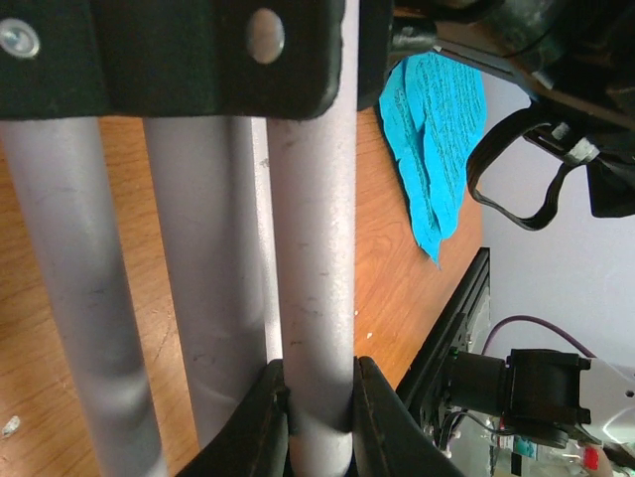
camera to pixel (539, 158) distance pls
That's 60.4 cm.
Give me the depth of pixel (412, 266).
Depth: 37.1 cm.
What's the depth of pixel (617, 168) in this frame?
Approximately 11.6 cm.
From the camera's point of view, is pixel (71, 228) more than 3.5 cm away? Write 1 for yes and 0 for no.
1
